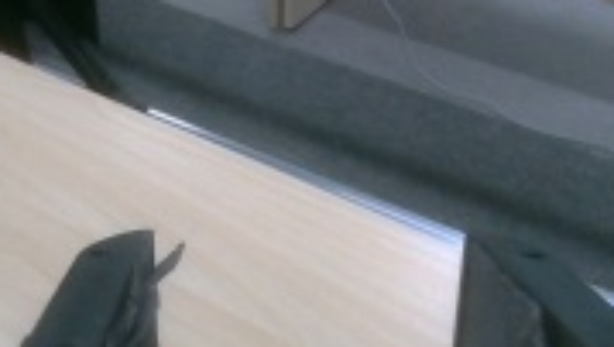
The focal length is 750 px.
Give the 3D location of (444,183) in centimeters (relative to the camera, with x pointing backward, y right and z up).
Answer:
(-145.1, 25.7, -2.2)

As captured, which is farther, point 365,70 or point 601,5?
point 601,5

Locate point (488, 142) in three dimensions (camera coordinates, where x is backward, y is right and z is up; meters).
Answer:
(-1.546, 0.360, 0.059)

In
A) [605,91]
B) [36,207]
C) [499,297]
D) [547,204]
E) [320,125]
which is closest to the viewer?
[499,297]

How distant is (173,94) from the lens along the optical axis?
163.0cm

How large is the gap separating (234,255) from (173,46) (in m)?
1.386

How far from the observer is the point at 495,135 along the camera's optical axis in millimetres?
1566

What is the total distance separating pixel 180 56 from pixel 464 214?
75.6 cm

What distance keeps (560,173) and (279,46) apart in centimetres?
69.1

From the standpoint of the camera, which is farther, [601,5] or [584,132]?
[601,5]

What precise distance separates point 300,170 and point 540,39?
0.774 metres

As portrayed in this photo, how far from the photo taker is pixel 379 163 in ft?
4.866

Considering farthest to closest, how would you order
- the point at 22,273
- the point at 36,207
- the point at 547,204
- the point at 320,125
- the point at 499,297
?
1. the point at 320,125
2. the point at 547,204
3. the point at 36,207
4. the point at 22,273
5. the point at 499,297

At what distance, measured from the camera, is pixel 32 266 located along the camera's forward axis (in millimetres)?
431

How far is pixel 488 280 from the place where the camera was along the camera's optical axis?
8.5 cm

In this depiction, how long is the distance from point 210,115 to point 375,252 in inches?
45.84

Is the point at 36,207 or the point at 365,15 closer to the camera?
the point at 36,207

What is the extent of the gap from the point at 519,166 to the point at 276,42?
63.7 centimetres

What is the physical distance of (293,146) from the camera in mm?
1515

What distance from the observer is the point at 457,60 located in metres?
1.772

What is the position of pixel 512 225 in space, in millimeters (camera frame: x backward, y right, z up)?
(-1375, 366, -95)

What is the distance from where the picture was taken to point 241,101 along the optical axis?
1.617 meters

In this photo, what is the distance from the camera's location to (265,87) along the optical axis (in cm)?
165.5
